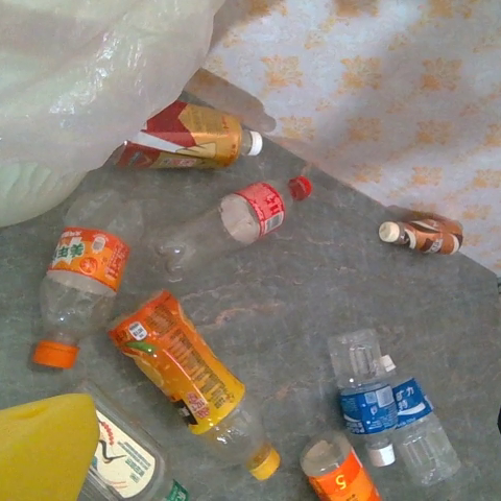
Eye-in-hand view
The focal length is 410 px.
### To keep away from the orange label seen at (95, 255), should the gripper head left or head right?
Right.

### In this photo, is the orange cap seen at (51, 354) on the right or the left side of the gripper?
Left.

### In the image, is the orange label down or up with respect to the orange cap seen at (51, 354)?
Up.

